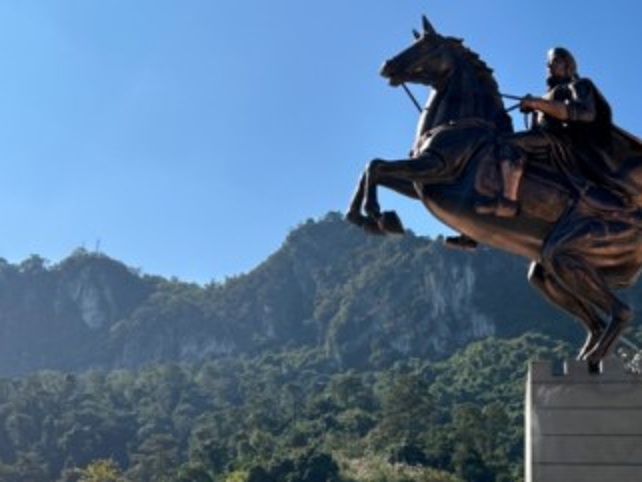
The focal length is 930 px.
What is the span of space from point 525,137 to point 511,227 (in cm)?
82

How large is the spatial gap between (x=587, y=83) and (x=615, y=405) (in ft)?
9.53

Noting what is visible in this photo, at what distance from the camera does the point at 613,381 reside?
7526 millimetres

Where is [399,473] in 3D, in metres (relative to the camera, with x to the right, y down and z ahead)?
(5.75, 17.01, 67.94)

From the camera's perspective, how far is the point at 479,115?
8.43 metres

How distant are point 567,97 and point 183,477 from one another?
253ft

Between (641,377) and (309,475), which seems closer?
(641,377)

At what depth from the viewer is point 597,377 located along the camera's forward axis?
7.57 meters

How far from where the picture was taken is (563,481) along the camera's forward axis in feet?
23.7

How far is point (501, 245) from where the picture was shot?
851 cm

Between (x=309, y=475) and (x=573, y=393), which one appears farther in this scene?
(x=309, y=475)

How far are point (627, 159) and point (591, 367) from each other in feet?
6.53

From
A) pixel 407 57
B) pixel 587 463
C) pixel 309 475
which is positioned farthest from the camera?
pixel 309 475

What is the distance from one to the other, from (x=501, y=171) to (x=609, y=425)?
235 cm

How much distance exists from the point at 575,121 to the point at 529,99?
46 cm

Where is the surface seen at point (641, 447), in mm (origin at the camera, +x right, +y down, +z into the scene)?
(2572, 1659, 7236)

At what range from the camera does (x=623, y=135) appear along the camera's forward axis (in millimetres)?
8299

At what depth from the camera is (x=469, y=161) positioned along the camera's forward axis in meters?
8.12

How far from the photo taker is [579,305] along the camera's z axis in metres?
8.10

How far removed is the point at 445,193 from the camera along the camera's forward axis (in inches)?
320

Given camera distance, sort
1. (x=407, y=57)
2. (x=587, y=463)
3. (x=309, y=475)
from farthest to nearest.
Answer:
(x=309, y=475), (x=407, y=57), (x=587, y=463)

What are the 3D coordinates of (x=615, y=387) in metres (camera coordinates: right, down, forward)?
(2.44, 1.21, 7.50)

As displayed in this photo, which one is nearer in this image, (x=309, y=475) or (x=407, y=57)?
(x=407, y=57)
